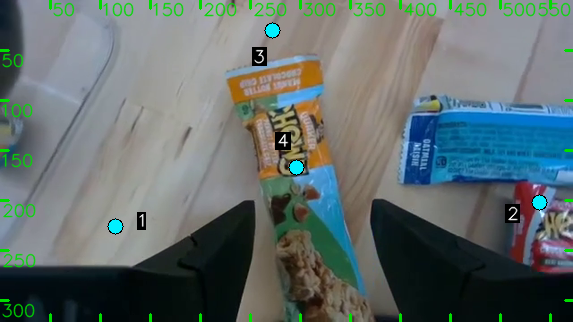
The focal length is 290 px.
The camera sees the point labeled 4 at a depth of 123 millimeters.
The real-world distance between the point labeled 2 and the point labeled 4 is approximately 97 millimeters.
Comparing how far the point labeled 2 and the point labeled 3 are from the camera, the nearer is the point labeled 2.
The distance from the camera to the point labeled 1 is 137 millimeters.
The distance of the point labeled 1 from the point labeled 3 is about 123 millimeters.
